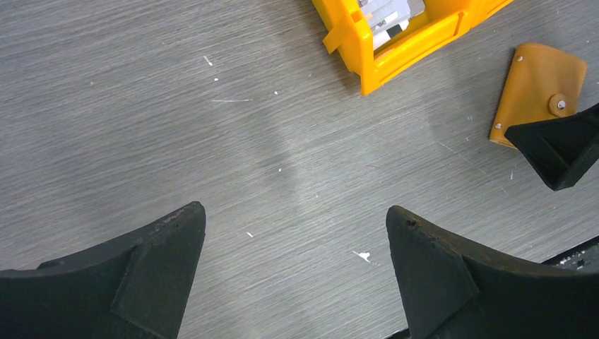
Which is further into the scene, the surface at x=174, y=289 or the surface at x=42, y=127?
[a] the surface at x=42, y=127 [b] the surface at x=174, y=289
Answer: a
Which is further into the scene, the surface at x=383, y=253 or the surface at x=58, y=102?
[a] the surface at x=58, y=102 [b] the surface at x=383, y=253
Answer: b
From this vantage point, how far off is the surface at x=203, y=51?
[a] 0.471m [b] 0.092m [c] 0.158m [d] 0.273m
Answer: d
Would you say the surface at x=76, y=203 sits under 0.2m away from the camera?
[a] Yes [b] No
Answer: b
The surface at x=273, y=160 closer than 0.7m to the lens?
[a] Yes [b] No
Answer: a
